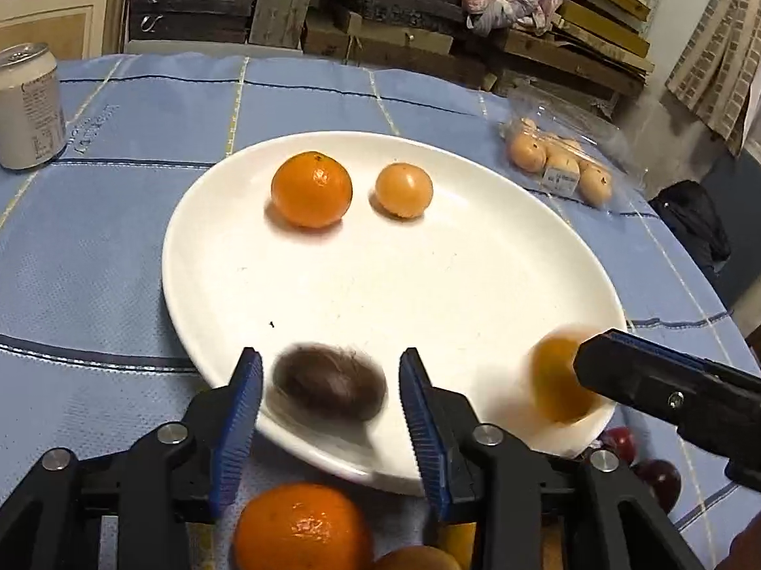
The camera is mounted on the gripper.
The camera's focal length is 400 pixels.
Prompt: To bring the camera into contact with one of the paler small fruit located at 404,190 or the blurred brown kiwi, which needs more travel? Format: JSON
Response: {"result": "the paler small fruit"}

Prompt: Rotate this picture by 180°. Which side is the paler small fruit located at 404,190 on relative to the blurred orange fruit located at 559,380, left or right? Format: JSON
Response: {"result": "right"}

Prompt: After turning the image 90 degrees counterclockwise, is the blurred orange fruit located at 559,380 above or below the blurred brown kiwi? Format: JSON
Response: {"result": "above"}

